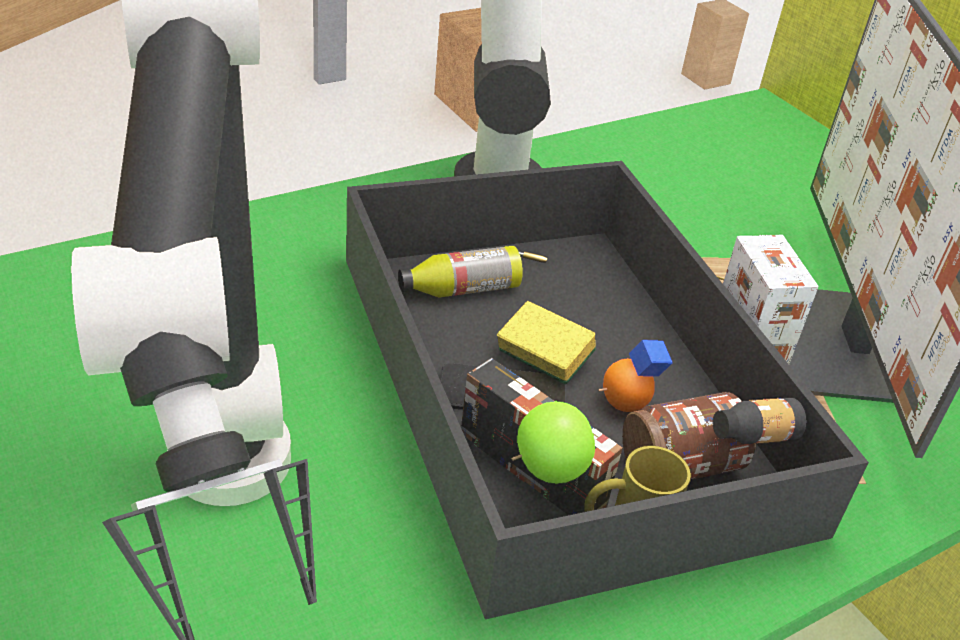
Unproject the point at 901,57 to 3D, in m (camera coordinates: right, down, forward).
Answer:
(0.516, -0.321, 1.264)

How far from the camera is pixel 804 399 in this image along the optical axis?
111.6 cm

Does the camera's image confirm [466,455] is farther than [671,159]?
No

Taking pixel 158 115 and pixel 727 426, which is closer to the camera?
pixel 158 115

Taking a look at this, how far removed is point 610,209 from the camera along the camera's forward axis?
4.944 ft

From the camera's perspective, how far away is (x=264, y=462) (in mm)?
1082

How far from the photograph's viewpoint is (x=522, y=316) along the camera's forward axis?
4.242 feet

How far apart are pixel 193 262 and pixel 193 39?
0.629 feet

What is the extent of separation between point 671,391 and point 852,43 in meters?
0.863

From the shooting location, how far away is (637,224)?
1.432 meters

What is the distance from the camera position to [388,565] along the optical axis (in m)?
1.037

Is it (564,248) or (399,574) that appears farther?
(564,248)

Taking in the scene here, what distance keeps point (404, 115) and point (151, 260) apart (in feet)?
9.589

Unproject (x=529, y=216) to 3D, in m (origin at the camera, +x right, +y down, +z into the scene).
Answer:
(0.071, -0.147, 1.470)

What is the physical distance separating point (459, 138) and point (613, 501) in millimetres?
2541

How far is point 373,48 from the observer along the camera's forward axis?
401.0cm

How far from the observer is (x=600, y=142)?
1758 mm
